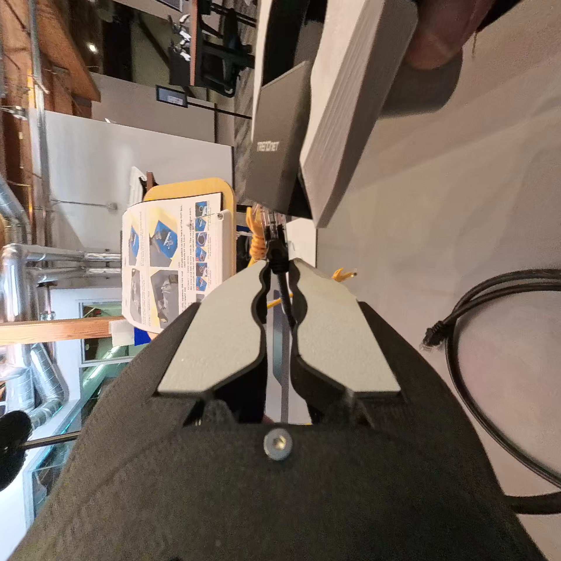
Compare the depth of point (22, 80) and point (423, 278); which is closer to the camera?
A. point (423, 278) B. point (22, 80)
A
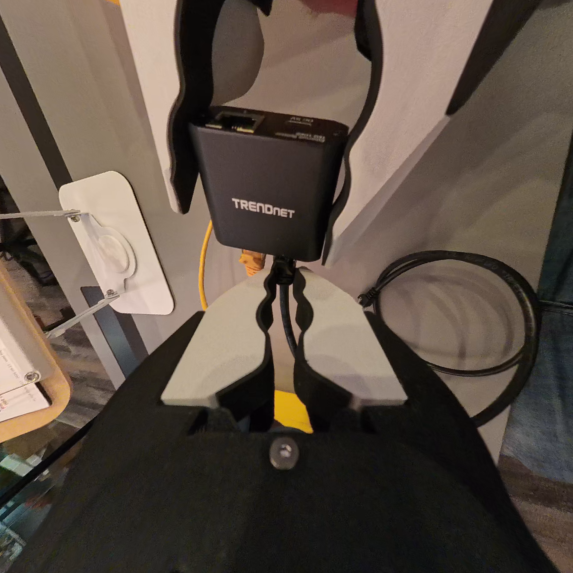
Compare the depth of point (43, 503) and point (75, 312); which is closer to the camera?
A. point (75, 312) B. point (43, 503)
A
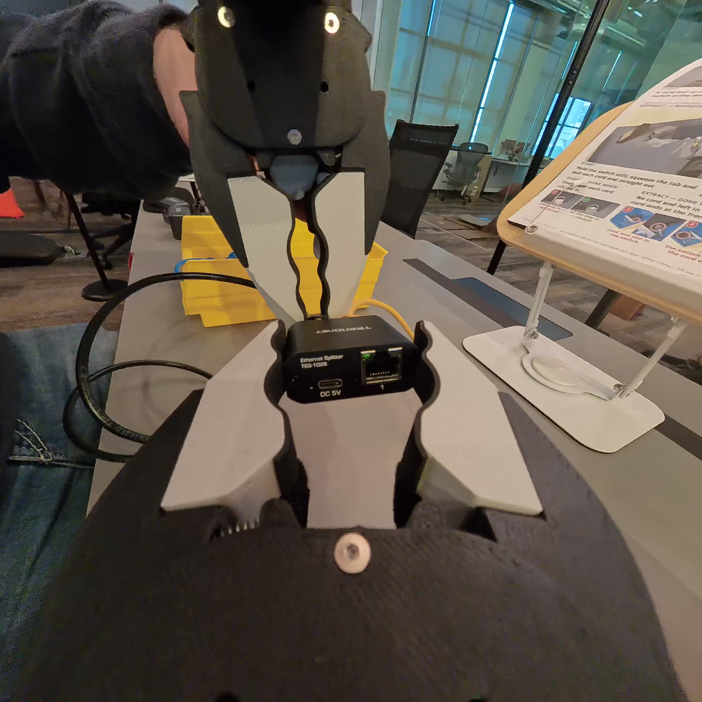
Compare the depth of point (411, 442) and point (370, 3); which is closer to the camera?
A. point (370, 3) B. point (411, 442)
B
